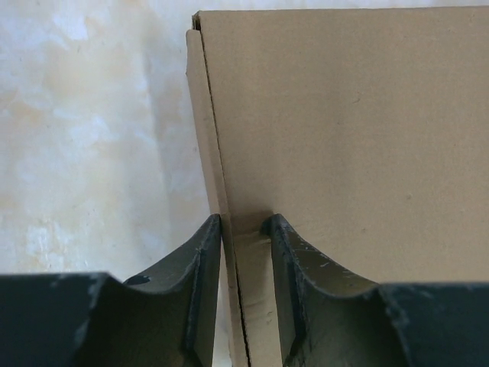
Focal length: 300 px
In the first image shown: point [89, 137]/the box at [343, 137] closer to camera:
the box at [343, 137]
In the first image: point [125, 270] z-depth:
19 cm
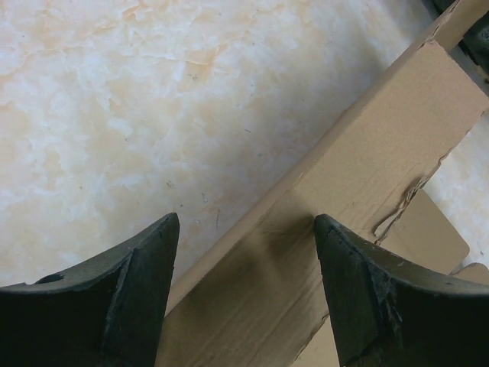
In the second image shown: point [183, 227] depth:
30 cm
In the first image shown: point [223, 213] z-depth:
14 cm
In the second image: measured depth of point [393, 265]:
8 cm
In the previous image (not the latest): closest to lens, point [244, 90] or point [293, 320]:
point [293, 320]
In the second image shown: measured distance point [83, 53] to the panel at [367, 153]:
30 cm
